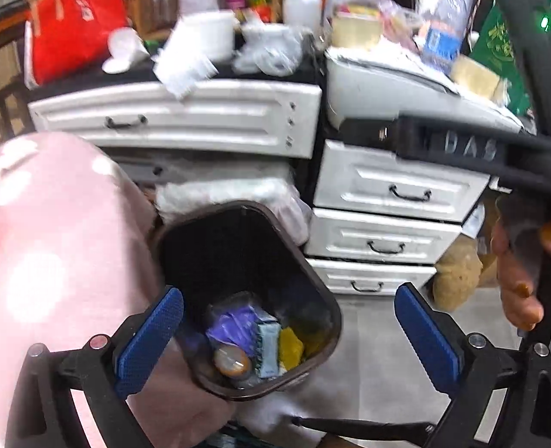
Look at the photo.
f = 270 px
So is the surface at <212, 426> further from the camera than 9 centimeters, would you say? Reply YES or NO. YES
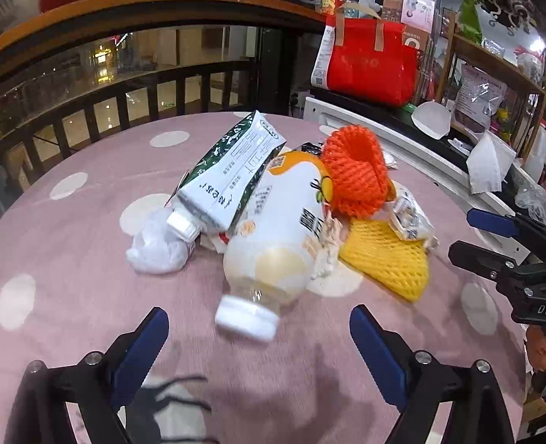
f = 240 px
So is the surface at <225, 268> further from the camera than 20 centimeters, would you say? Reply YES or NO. NO
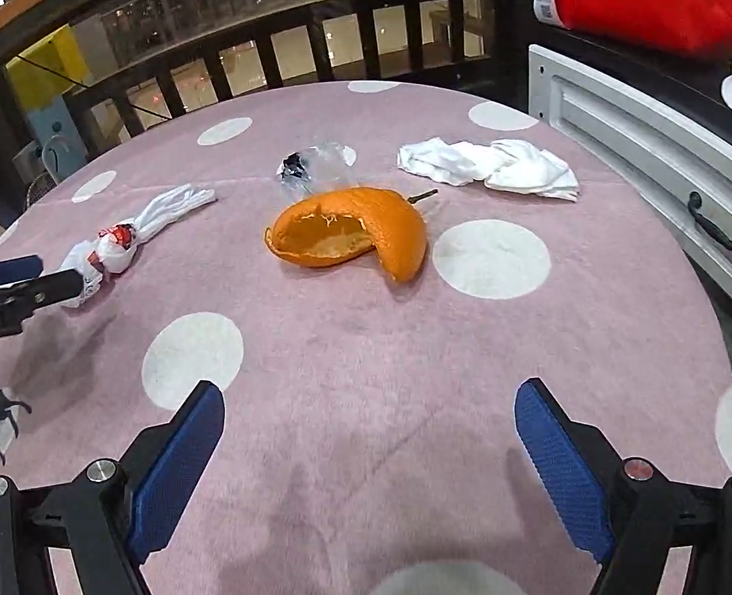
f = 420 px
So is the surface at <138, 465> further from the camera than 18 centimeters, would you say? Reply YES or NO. NO
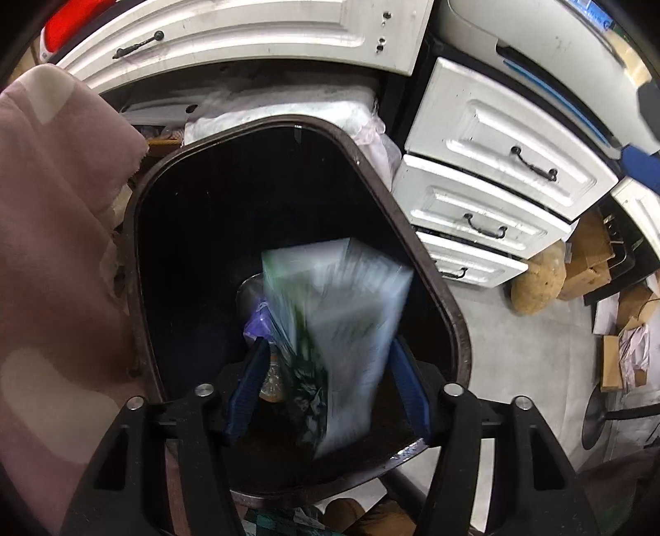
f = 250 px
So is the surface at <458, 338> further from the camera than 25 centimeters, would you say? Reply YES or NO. NO
